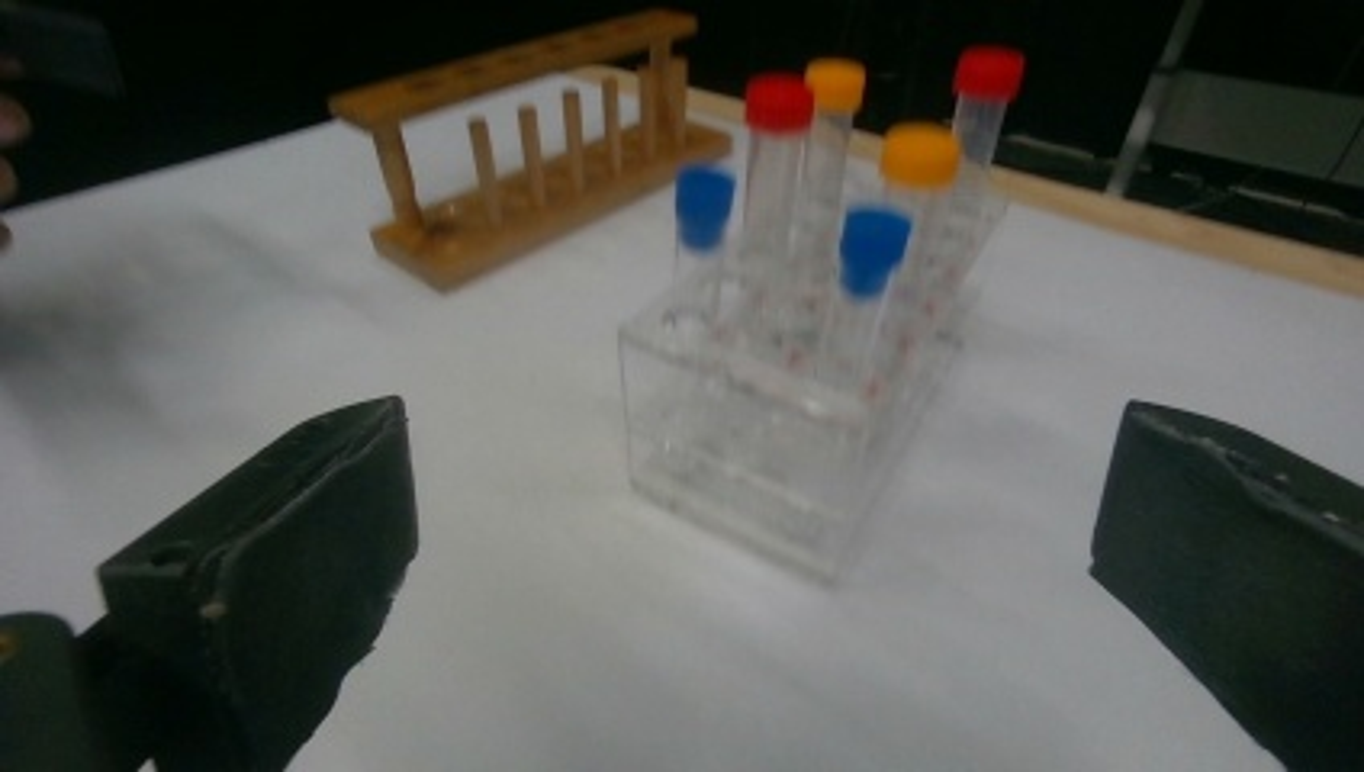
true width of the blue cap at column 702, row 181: 14 mm
